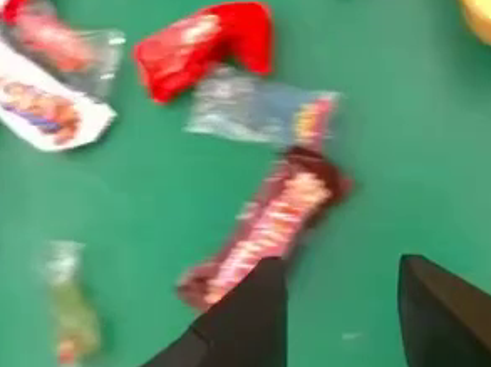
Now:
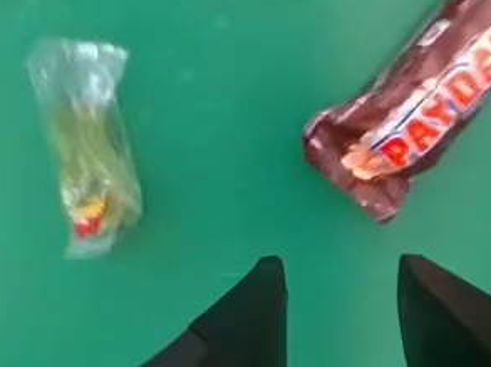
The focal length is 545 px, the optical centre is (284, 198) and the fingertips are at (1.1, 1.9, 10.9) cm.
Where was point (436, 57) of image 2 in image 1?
[250, 226]
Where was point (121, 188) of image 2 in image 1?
[85, 331]
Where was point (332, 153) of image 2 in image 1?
[198, 294]
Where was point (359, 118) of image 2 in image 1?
[206, 270]
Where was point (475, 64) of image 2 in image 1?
[268, 227]
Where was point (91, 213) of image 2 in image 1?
[67, 349]
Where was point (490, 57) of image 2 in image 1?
[279, 221]
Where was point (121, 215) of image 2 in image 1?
[85, 348]
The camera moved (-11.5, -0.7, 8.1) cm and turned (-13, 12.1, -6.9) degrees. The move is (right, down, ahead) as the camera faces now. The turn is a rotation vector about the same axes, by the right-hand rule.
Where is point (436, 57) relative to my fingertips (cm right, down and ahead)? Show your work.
Same point in image 1: (250, 226)
Lens distortion: small
Without the rotation = (250, 226) rotated by (13, -12.1, 6.9) degrees = (134, 88)
Disparity in x = 134 - 436 = -302 px
Pixels from centre = 134 - 284 = -150 px
Depth = (focal length × move right - pixels from centre × move ahead) / disparity = (545 × (-11.5) - (-150) × 8.1) / (-302) = (-6267.5 - (-1215)) / (-302) = -5052.5 / (-302) = 16.7 cm
Right of the camera = (x - centre x) × depth / focal length = (436 - 284) × 16.7 / 545 = 4.7 cm
Down from the camera = (y - centre y) × depth / focal length = (57 - 198) × 16.7 / 545 = -4.3 cm
Offset = (right, down, depth) - fingertips = (4.7, -4.3, 16.7) - (1.1, 1.9, 10.9) = (3.6, -6.2, 5.8) cm
Between the fingers? no
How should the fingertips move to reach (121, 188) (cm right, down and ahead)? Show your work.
Same point in image 1: (85, 331)
Lens distortion: small
Without the rotation = (85, 331) rotated by (13, -12.1, 6.9) degrees = (-60, 178)
Disparity in x = -60 - 121 = -181 px
Pixels from centre = -60 - 284 = -344 px
Depth = (focal length × move right - pixels from centre × move ahead) / disparity = (545 × (-11.5) - (-344) × 8.1) / (-181) = (-6267.5 - (-2786.4)) / (-181) = -3481.1 / (-181) = 19.2 cm
Right of the camera = (x - centre x) × depth / focal length = (121 - 284) × 19.2 / 545 = -5.7 cm
Down from the camera = (y - centre y) × depth / focal length = (188 - 198) × 19.2 / 545 = -0.4 cm
Offset = (right, down, depth) - fingertips = (-5.7, -0.4, 19.2) - (1.1, 1.9, 10.9) = (-6.8, -2.3, 8.3) cm
Between the fingers? no
